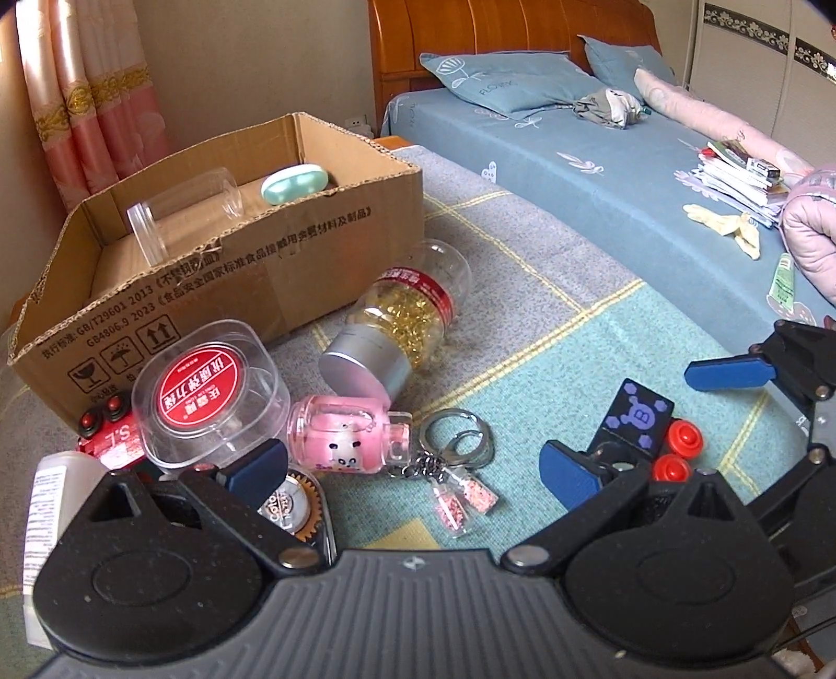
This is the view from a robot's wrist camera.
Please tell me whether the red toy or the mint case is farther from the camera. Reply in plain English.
Of the red toy and the mint case, the camera is farther from the mint case.

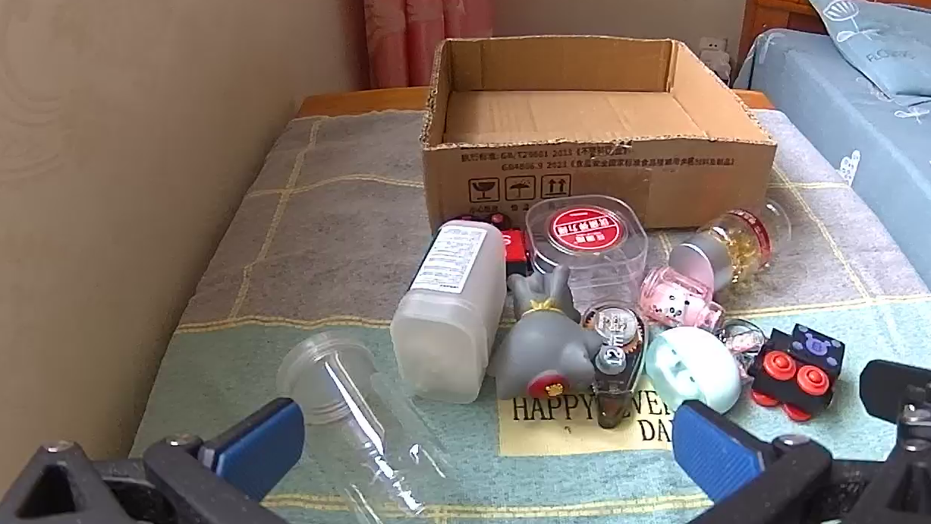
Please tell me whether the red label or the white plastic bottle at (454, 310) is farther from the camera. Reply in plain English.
Of the red label and the white plastic bottle at (454, 310), the camera is farther from the red label.

